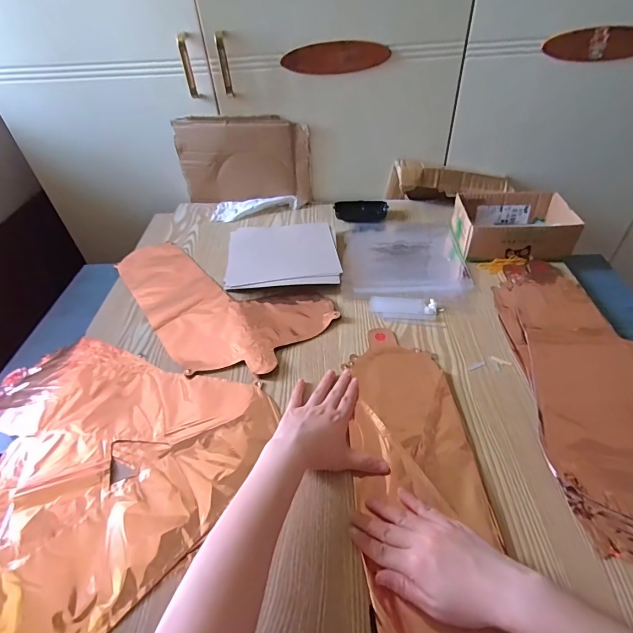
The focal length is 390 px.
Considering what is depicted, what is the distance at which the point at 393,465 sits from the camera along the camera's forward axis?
43.3 centimetres

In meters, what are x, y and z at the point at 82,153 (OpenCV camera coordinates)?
(-0.594, -0.415, 0.981)

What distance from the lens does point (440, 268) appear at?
0.701 meters

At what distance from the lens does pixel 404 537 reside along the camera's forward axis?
0.363 meters

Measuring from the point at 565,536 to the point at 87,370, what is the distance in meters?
0.622

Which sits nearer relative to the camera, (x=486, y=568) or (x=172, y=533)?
(x=486, y=568)

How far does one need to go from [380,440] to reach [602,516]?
0.754 feet

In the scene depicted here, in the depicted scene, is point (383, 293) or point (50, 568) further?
point (383, 293)

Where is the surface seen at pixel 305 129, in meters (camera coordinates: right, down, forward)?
(-0.023, -0.382, 0.789)

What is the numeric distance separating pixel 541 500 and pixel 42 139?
119.1 cm

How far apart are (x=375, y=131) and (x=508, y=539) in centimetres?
75.0

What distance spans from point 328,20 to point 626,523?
0.846 m

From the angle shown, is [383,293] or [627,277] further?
[627,277]

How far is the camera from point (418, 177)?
0.803 m

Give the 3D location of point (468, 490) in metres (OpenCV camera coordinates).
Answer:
(0.163, 0.185, 0.412)

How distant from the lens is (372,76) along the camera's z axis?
2.413 ft

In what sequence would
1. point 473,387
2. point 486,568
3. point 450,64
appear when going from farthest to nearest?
point 450,64 → point 473,387 → point 486,568

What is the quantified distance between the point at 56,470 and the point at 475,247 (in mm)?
691

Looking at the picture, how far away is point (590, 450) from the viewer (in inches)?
17.15

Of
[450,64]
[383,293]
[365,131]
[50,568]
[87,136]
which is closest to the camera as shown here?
[50,568]

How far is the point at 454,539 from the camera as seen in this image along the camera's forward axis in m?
0.345

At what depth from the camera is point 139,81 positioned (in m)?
0.945

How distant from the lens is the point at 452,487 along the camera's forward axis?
1.354 ft
